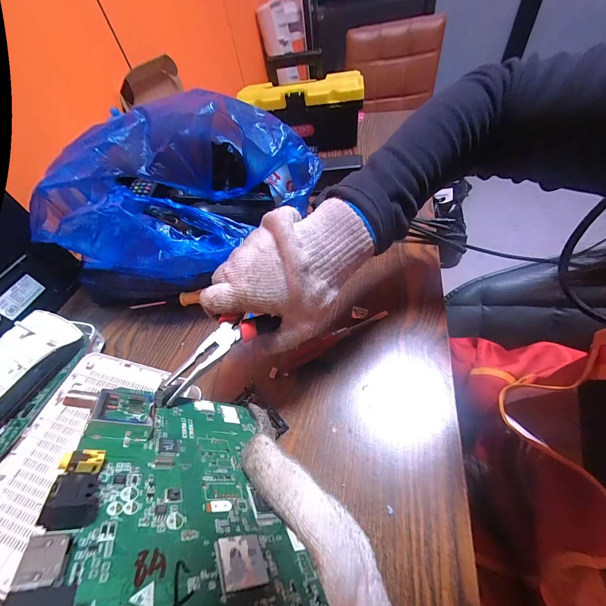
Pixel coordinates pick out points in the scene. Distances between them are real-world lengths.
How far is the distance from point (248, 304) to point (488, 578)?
411 millimetres

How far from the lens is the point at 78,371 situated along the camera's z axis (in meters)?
0.291

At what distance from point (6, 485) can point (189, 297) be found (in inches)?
9.53

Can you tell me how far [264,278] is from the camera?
20.1cm

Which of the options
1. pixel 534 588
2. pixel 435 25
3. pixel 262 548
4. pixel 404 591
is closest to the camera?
pixel 262 548

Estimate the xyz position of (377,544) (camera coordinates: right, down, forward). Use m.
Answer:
(0.057, 0.185, 0.205)

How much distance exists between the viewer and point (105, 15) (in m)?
0.597

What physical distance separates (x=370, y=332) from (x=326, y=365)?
0.222ft

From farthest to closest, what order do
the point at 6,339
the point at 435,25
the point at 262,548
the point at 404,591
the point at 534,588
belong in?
1. the point at 435,25
2. the point at 6,339
3. the point at 534,588
4. the point at 404,591
5. the point at 262,548

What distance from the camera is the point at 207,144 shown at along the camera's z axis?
0.339 m

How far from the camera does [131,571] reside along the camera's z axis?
0.307 ft

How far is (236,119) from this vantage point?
339 mm

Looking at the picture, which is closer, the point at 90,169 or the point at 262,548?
the point at 262,548

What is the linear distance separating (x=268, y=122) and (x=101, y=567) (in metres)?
0.438

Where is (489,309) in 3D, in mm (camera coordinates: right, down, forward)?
(381, 13, 546)

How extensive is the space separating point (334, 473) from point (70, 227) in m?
0.381

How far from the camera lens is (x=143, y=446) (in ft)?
0.468

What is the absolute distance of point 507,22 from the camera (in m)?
1.126

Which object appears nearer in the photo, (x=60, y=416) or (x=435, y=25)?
(x=60, y=416)

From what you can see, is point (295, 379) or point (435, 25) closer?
point (295, 379)

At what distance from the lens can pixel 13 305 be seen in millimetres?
356

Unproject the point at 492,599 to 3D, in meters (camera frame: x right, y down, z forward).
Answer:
(0.206, 0.324, 0.291)
